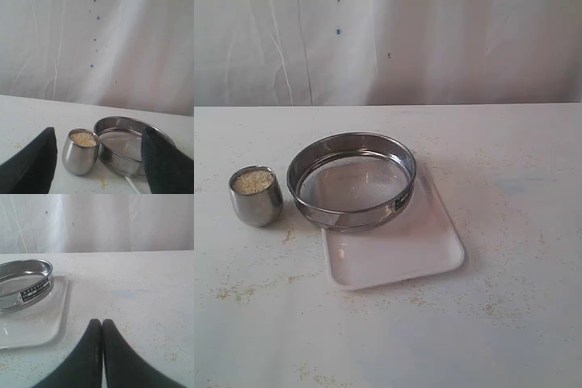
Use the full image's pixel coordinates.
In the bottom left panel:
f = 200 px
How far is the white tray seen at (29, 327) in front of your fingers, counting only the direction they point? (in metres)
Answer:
around 0.255m
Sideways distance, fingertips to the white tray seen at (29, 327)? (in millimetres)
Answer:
left: 138mm
